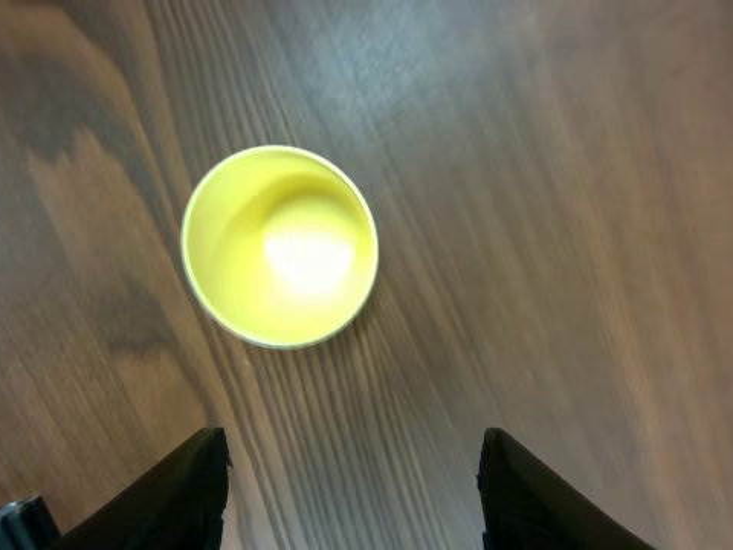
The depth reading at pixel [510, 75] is 25.9 cm.
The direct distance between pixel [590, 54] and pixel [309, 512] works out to 30.2 cm.
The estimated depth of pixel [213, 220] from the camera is 21.7 cm.
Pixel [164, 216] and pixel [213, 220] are 7.8 cm apart.
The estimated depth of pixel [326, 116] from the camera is 26.6 cm.
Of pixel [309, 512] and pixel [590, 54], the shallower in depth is pixel [590, 54].
